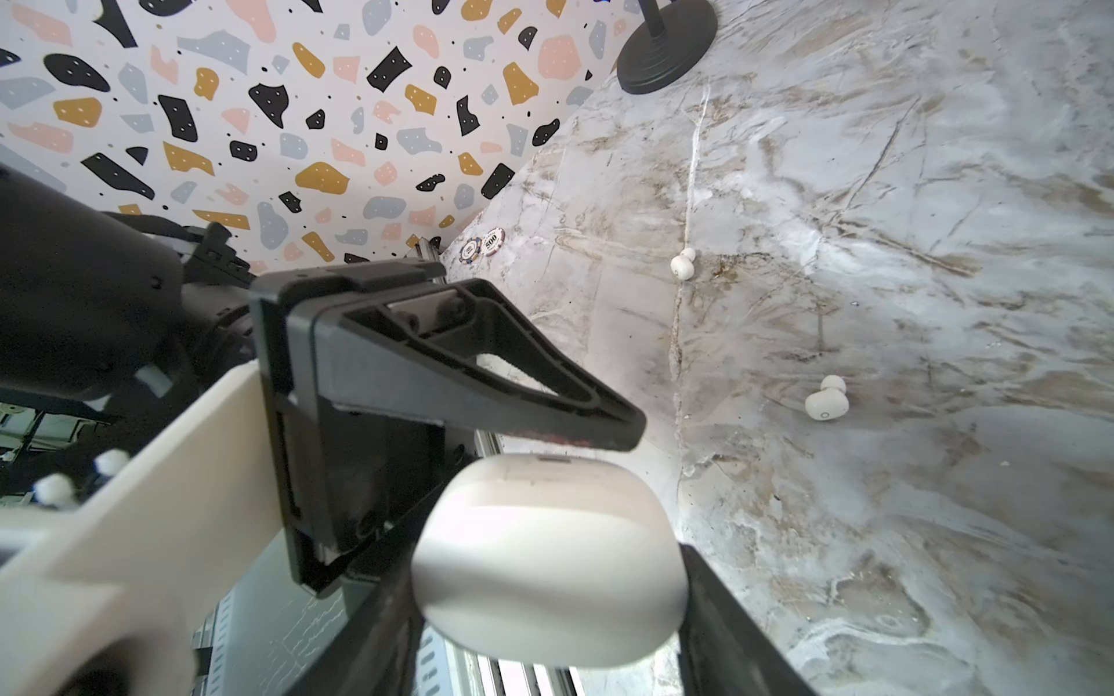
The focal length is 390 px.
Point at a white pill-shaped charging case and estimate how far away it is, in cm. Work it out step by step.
Location: (542, 543)
Edge pixels: (413, 555), (684, 566)
Apparent size = √((684 − 413)² + (566 − 555)²) = 271 px
Actual size ≈ 5.9 cm
Depth = focal length × actual size ÷ apparent size = 390 × 5.9 ÷ 271 = 8.5 cm
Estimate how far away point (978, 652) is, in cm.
17.4
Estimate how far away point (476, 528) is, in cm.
8.2
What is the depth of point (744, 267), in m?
0.303
